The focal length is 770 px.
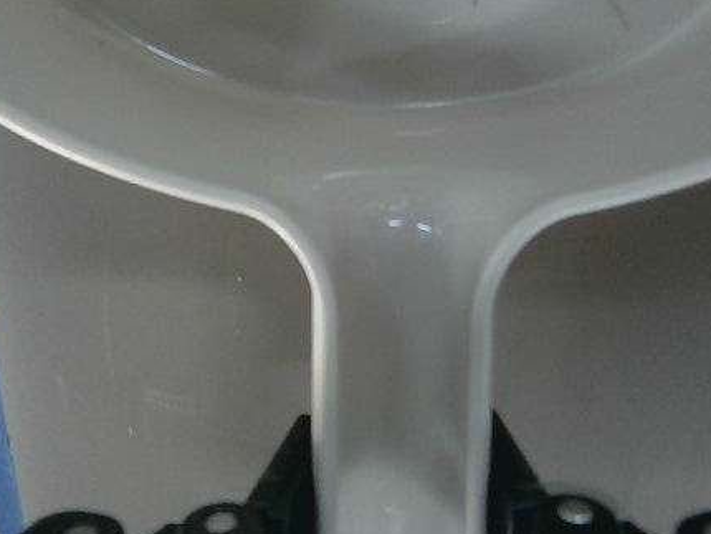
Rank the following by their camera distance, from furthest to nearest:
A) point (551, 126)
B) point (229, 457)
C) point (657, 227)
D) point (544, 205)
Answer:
point (229, 457) → point (657, 227) → point (551, 126) → point (544, 205)

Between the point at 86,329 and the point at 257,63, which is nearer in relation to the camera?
the point at 257,63

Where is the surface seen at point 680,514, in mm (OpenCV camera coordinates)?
(96, 73, 229)

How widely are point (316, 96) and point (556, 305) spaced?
85 mm

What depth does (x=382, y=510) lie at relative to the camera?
0.447 ft

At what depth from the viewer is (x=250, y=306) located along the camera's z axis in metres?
0.209

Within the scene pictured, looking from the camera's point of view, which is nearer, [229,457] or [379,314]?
[379,314]

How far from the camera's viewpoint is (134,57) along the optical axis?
0.565 feet

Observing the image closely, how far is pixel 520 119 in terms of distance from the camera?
0.167m

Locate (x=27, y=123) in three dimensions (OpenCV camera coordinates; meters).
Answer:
(-0.057, -0.025, 0.134)

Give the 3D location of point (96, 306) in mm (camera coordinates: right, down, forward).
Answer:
(-71, 11, 209)

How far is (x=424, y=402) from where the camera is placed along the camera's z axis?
0.138m

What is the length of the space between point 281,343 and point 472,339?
0.085 meters

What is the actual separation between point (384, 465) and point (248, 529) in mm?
40

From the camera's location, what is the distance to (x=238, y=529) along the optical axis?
0.103 m

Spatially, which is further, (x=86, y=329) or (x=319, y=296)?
(x=86, y=329)

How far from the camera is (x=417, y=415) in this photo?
138 mm

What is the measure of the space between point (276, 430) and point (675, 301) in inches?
4.53

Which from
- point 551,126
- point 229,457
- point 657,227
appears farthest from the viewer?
point 229,457

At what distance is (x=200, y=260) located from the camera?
20.5 cm

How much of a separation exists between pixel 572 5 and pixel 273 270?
9.7 cm

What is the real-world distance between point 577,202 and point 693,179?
1.9 centimetres

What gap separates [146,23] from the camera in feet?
0.573
